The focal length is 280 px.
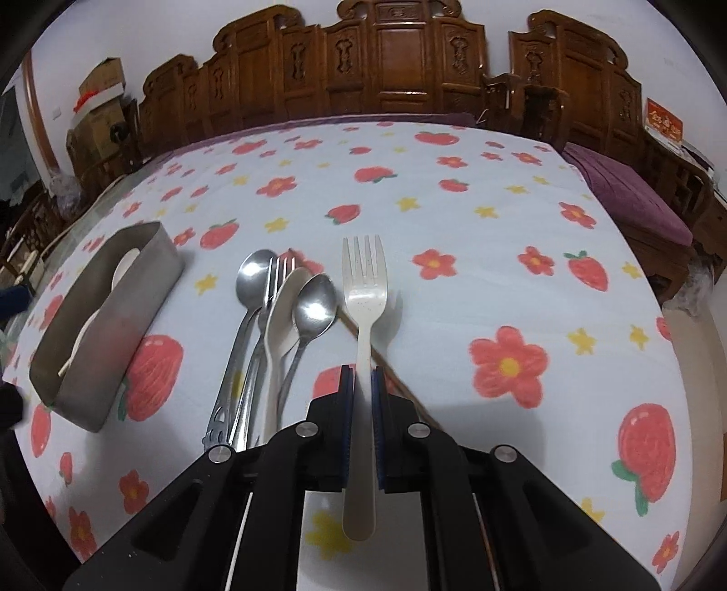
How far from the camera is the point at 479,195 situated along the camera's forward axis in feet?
0.92

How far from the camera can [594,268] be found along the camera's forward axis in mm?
198

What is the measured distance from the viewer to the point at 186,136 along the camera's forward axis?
1.20 metres

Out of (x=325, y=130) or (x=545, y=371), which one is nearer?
(x=545, y=371)

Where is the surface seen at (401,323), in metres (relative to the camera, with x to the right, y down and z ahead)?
(0.026, 0.011, 0.183)

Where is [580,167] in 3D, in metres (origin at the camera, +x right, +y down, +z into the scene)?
(0.605, -0.384, 0.523)

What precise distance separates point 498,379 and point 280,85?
143.4 centimetres

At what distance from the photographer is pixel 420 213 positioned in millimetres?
262

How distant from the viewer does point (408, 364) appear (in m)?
0.17

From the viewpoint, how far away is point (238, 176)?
38.6 centimetres

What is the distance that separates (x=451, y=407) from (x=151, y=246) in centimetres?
27.0

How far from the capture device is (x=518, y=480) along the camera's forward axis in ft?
0.18

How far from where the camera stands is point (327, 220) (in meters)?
0.27

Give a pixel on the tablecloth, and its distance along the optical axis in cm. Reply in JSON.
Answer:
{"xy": [477, 218], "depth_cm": 25.1}

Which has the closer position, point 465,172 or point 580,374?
point 580,374

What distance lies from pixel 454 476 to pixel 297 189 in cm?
33.9

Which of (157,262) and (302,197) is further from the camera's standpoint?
(302,197)

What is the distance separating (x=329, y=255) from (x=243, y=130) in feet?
4.51

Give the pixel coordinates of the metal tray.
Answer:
(114, 318)
